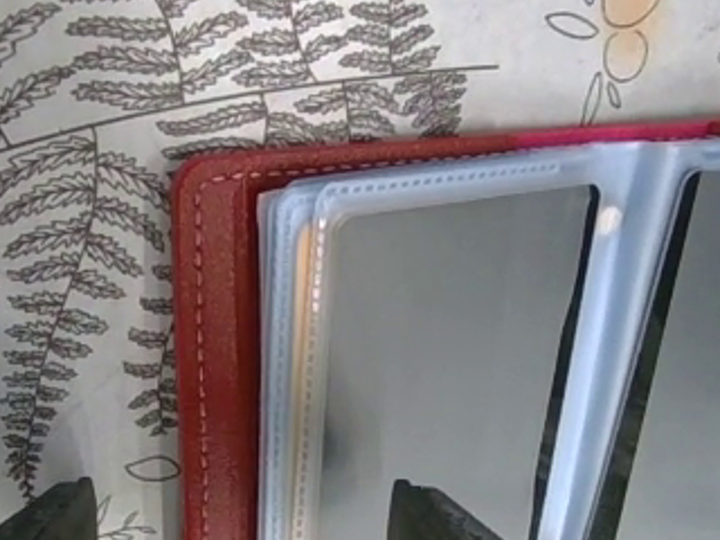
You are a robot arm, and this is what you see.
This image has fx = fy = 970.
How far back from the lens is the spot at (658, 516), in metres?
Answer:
0.207 m from the camera.
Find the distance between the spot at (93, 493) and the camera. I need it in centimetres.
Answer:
Maybe 13.2 cm.
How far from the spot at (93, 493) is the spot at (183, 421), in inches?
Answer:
Just about 0.7 in.
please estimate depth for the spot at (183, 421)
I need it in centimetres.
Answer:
Close to 14.5 cm.
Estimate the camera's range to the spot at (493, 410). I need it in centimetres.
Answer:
It's roughly 17.1 cm from the lens.
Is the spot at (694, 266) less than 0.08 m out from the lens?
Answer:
no
